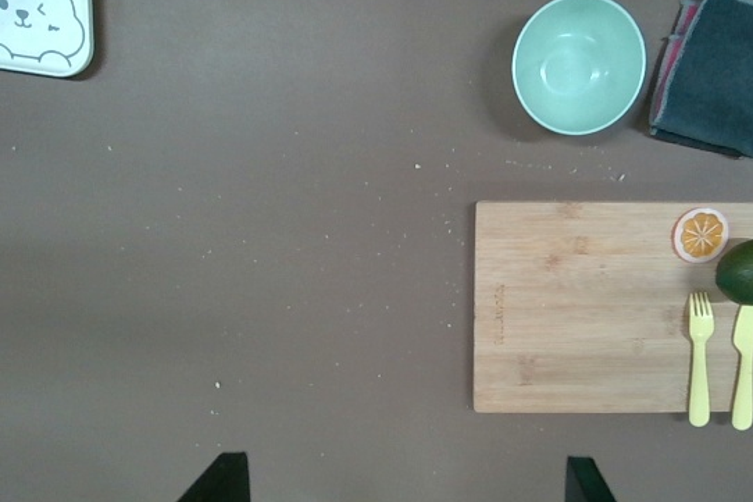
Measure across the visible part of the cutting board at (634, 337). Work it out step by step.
Physical size ~ 23.6 cm
Opposite edges: (634, 203), (634, 412)
Size in the image = 412 - 203 = 209 px
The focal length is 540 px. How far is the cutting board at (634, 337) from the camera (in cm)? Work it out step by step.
Depth = focal length * physical size / size in the image = 540 * 23.6 / 209 = 61.0 cm
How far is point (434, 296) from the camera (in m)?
0.587
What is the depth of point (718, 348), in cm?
58.4
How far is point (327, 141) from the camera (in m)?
0.549
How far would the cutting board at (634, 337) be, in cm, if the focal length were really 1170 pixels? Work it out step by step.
Depth = focal length * physical size / size in the image = 1170 * 23.6 / 209 = 132.1 cm
